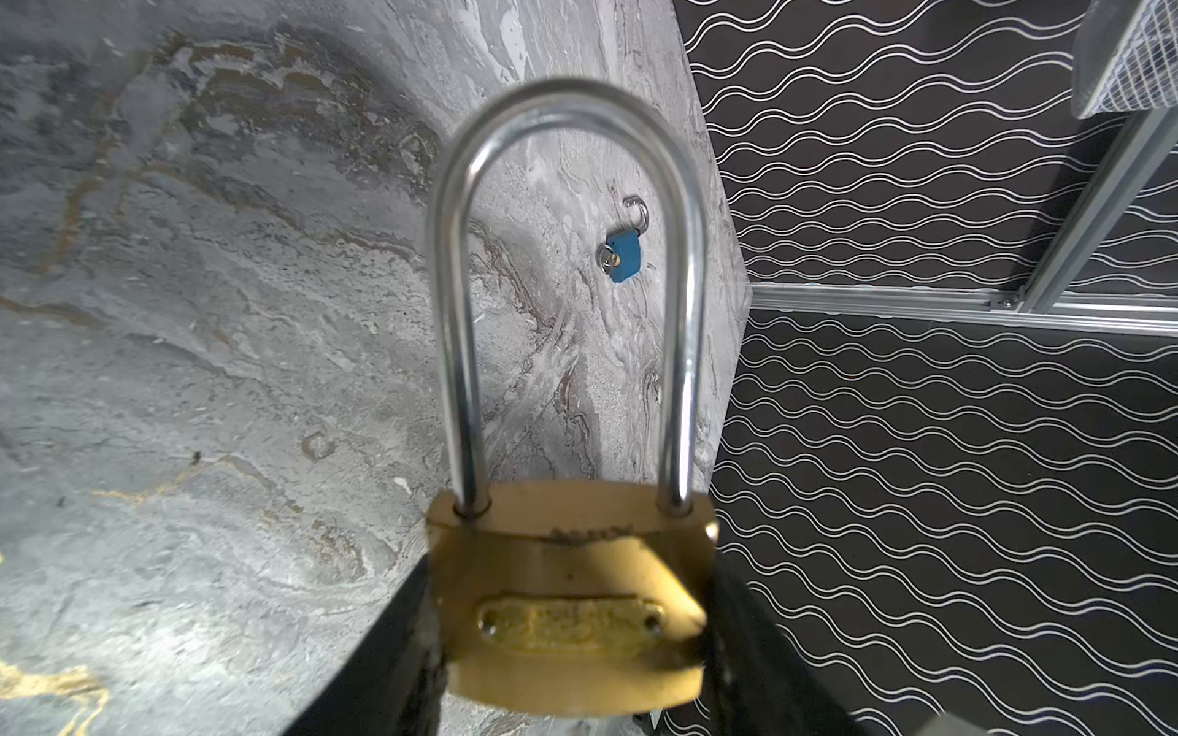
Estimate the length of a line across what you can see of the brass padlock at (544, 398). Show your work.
True size ≈ 4.6 cm
Opposite edges: (442, 398), (696, 398)
Size in the image = 696 − 442 = 254 px
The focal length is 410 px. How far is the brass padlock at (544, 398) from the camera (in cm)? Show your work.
Distance = focal length × true size / size in the image = 410 × 4.6 / 254 = 7.4 cm
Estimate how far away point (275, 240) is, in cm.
15.9
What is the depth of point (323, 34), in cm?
16.5
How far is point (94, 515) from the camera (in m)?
0.129
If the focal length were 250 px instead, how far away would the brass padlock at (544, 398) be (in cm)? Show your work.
Distance = focal length × true size / size in the image = 250 × 4.6 / 254 = 4.5 cm
